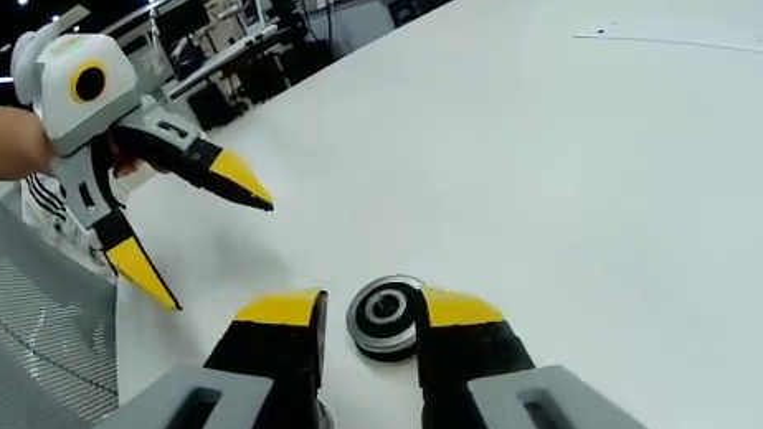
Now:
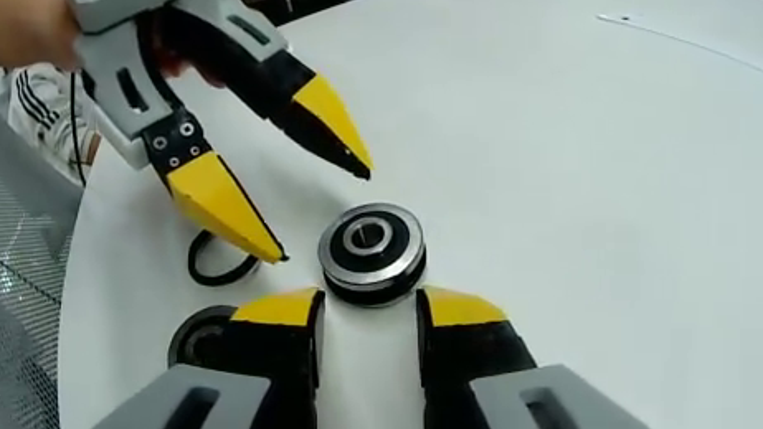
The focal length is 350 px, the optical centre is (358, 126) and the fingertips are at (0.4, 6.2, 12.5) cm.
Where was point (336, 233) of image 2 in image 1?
[359, 306]
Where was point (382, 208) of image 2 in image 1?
[395, 279]
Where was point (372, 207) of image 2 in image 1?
[387, 279]
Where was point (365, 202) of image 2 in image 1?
[380, 275]
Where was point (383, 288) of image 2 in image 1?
[402, 349]
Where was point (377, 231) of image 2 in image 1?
[393, 301]
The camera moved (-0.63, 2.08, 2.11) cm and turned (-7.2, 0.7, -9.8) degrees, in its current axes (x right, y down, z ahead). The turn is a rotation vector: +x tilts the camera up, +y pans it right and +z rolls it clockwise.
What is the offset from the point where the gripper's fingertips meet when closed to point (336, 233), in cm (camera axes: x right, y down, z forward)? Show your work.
In image 1: (359, 306)
Lens distortion: too large to triangulate
Depth by eye ≈ 13.7 cm
Right of the camera = (x - centre x) × depth / focal length = (336 - 358) × 13.7 / 350 = -0.9 cm
Down from the camera = (y - centre y) × depth / focal length = (233 - 126) × 13.7 / 350 = 4.2 cm
Offset = (right, down, depth) - fingertips = (-0.9, 4.2, 13.7) - (0.4, 6.2, 12.5) = (-1.3, -2.0, 1.2) cm
If I closed now, would that point be between the fingertips? no
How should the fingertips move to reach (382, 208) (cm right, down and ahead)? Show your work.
In image 1: (395, 279)
Lens distortion: too large to triangulate
Depth by eye ≈ 14.2 cm
Right of the camera = (x - centre x) × depth / focal length = (382 - 358) × 14.2 / 350 = 1.0 cm
Down from the camera = (y - centre y) × depth / focal length = (208 - 126) × 14.2 / 350 = 3.3 cm
Offset = (right, down, depth) - fingertips = (1.0, 3.3, 14.2) - (0.4, 6.2, 12.5) = (0.6, -2.9, 1.7) cm
If I closed now, would that point be between the fingertips? no
